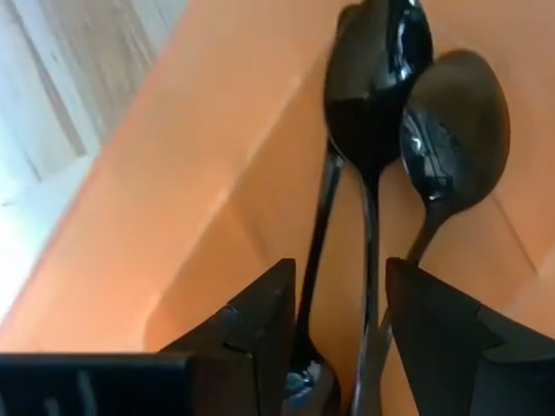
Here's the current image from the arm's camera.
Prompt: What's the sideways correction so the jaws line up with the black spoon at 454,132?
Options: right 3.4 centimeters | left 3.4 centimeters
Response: right 3.4 centimeters

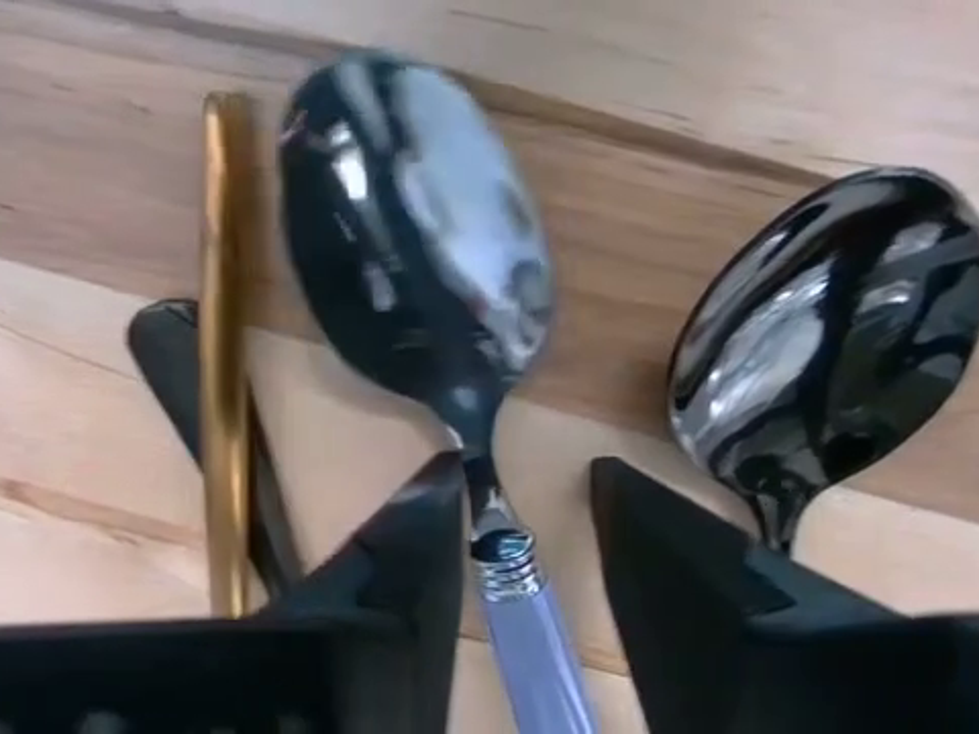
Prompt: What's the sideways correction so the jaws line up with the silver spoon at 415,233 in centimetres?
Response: left 1.9 centimeters

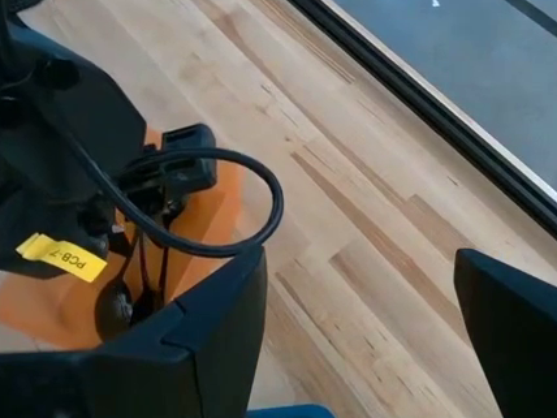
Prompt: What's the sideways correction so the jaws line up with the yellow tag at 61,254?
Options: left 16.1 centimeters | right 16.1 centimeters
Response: left 16.1 centimeters

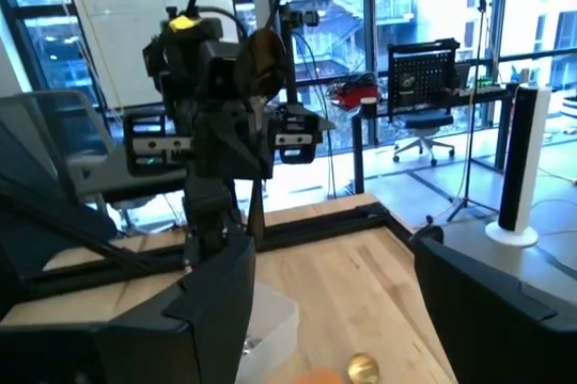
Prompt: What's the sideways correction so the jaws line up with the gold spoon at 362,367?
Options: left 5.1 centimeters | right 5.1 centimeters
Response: right 5.1 centimeters

